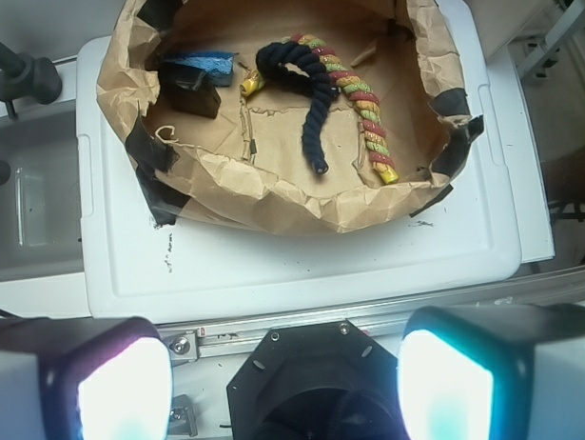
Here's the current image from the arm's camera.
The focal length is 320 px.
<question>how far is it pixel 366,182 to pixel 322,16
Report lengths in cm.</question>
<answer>Approx. 17.8 centimetres.</answer>
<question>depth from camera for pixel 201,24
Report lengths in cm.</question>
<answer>Approx. 30.4 centimetres.</answer>
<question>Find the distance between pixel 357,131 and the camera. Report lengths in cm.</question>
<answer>Approx. 30.6 centimetres.</answer>
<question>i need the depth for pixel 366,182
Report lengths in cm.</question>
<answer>Approx. 29.6 centimetres.</answer>
